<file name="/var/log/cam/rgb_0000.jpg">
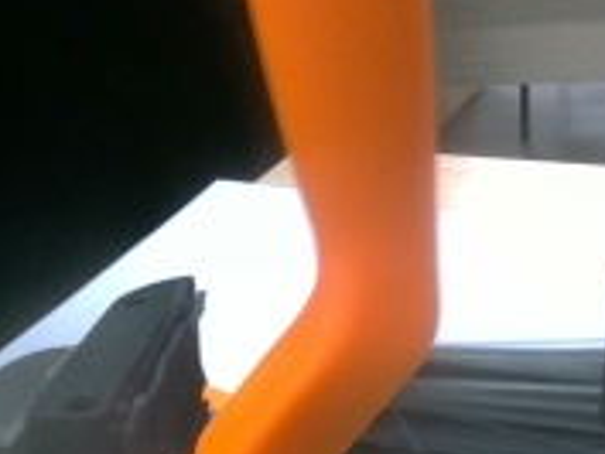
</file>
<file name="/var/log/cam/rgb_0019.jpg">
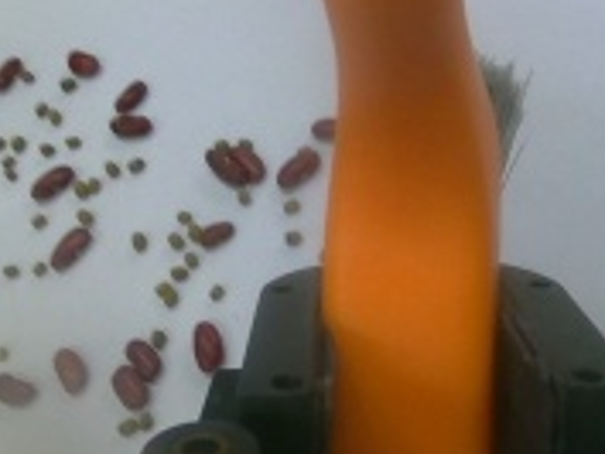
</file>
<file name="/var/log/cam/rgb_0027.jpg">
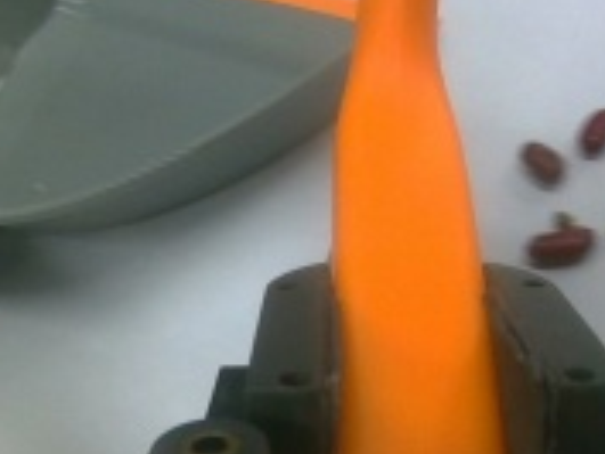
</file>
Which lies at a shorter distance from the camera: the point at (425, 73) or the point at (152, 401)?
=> The point at (425, 73).
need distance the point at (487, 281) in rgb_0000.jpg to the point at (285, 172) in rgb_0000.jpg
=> 0.281m.
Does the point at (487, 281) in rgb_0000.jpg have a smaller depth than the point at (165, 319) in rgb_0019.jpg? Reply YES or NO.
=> NO.
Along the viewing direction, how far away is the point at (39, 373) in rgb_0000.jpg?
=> 0.452m.
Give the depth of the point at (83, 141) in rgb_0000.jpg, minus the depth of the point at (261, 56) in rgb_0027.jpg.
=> 0.919m.
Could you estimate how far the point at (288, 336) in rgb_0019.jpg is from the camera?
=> 0.086m.
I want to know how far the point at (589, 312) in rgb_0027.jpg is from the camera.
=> 0.162m.
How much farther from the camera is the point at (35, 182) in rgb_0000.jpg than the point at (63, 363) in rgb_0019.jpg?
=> 0.866m.
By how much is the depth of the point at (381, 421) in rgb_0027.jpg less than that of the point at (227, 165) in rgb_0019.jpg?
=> 0.166m.
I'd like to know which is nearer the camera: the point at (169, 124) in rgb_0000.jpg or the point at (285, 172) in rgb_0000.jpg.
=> The point at (285, 172) in rgb_0000.jpg.
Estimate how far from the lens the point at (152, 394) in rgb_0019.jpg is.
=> 0.222m.
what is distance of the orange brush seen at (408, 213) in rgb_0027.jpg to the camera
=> 0.092m.
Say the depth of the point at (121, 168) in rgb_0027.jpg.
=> 0.243m.
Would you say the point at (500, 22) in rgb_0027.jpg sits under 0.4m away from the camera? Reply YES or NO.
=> YES.
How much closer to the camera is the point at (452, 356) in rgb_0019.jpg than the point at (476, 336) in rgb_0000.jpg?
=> 0.286m.
